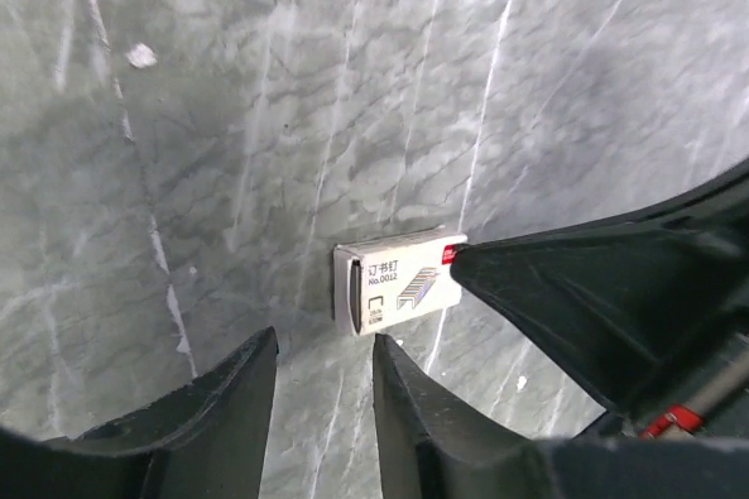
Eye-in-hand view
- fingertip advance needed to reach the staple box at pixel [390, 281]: 0.036 m
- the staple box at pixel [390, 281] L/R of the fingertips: Right
